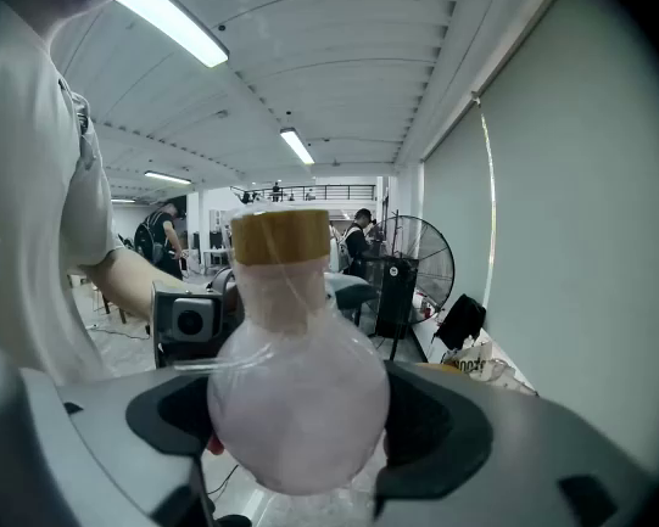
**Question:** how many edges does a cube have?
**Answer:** A cube has 12 edges.

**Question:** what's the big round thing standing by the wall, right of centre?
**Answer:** It's a large black fan with a wire guard.

**Question:** please estimate depth for the tan cork-coloured lid at (281, 236)
Reply in plain English.
**Answer:** Around 0.07 m.

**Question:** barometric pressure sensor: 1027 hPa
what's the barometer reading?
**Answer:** The barometer reads 1027 hPa.

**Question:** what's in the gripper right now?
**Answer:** a round clear-wrapped bottle

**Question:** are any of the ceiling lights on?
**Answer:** Yes, the ceiling lights are on.

